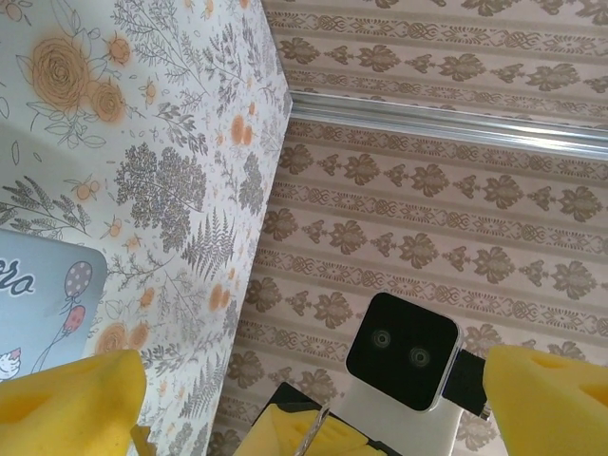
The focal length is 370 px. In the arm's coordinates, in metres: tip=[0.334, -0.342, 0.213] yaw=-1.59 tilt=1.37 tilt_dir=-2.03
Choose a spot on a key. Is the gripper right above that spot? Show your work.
Key: at (310, 437)
Spot straight below the gripper: left of the picture
Offset right in the picture: about -0.013 m, ignoring height (the point only appears right of the landing spot because of the viewpoint)
Offset up in the picture: about -0.024 m
Picture right, in the arm's axes = (cos(yaw), sin(yaw)) = (cos(-1.59), sin(-1.59)) = (-0.019, -1.000)
Picture up, in the arm's axes = (-sin(yaw), cos(yaw)) = (1.000, -0.019)
Move = offset right * picture right + offset up * picture up = -0.013 * (-0.019, -1.000) + (-0.024) * (1.000, -0.019) = (-0.024, 0.013) m
Target = tip + move = (0.334, -0.342) + (-0.024, 0.013) = (0.310, -0.329) m
Length of the move = sqrt((-0.024)^2 + 0.013^2) = 0.027 m
Lined up (within 0.02 m)? 0.027 >= 0.02, so no
